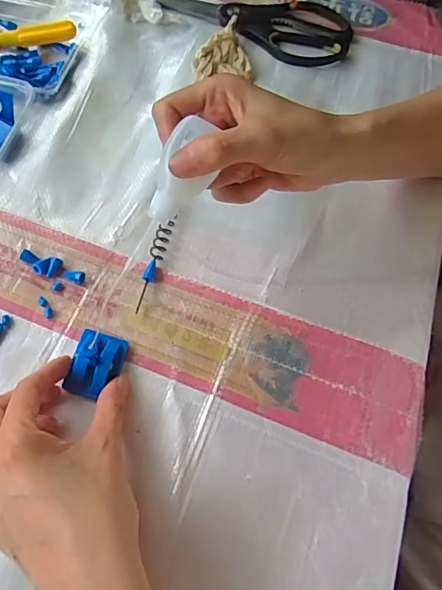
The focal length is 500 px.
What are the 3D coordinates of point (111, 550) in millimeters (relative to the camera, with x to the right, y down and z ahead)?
(-53, 120, 252)

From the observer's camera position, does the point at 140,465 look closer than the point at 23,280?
Yes

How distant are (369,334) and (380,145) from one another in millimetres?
133

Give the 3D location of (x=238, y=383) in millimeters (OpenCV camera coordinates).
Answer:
(10, 58, 358)

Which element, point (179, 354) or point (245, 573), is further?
point (179, 354)

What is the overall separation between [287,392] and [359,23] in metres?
0.410

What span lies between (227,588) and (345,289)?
0.692ft

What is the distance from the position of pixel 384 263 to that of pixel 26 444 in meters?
0.291

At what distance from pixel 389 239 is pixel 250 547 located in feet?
0.809

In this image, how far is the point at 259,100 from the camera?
0.304 m

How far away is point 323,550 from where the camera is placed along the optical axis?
325 mm

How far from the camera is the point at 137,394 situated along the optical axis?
349 millimetres

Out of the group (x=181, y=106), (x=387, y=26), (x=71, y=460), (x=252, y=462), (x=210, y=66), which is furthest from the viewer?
(x=387, y=26)

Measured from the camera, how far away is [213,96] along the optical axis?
0.306 m

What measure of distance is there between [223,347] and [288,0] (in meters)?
0.406

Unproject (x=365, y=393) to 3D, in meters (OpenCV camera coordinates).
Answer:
(0.094, 0.063, 0.364)

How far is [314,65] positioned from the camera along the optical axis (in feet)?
1.605

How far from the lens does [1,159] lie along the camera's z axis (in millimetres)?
408

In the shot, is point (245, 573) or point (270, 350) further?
point (270, 350)

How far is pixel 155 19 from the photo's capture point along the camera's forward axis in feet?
1.580

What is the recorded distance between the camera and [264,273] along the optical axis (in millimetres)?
395

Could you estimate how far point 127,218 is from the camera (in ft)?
1.307

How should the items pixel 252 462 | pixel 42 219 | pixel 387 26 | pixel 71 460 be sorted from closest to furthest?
pixel 71 460
pixel 252 462
pixel 42 219
pixel 387 26
